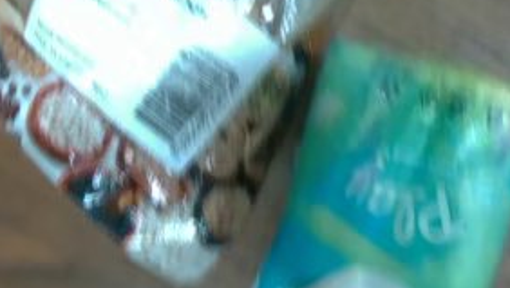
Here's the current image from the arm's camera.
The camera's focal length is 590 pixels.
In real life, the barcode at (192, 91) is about 2.4 cm long.
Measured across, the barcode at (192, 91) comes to 1.5 cm.
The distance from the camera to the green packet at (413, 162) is 12.8 cm.
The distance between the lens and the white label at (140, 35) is 12.9 cm.
